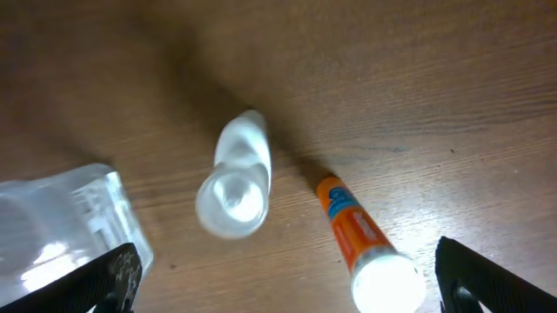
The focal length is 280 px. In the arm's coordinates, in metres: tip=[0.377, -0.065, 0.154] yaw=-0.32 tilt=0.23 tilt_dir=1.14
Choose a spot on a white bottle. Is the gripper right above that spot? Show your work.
White bottle: pixel (234, 182)
Where the gripper would land: (272, 157)
Error right in the picture ≈ -0.020 m
Error up in the picture ≈ 0.011 m (measured parallel to the ground, though from here the point appears below the landing spot)
Picture right, in the arm's axes = (cos(yaw), sin(yaw)) = (cos(-0.32), sin(-0.32)) = (0.949, -0.315)
Picture up, in the arm's axes = (-sin(yaw), cos(yaw)) = (0.315, 0.949)
Move = error right × picture right + error up × picture up = -0.020 × (0.949, -0.315) + 0.011 × (0.315, 0.949) = (-0.016, 0.017) m
Goal = tip + move = (0.377, -0.065) + (-0.016, 0.017) = (0.361, -0.048) m
Length of the move = √((-0.016)² + 0.017²) = 0.023 m
Lined up (within 0.02 m)? 0.023 ≥ 0.02, so no
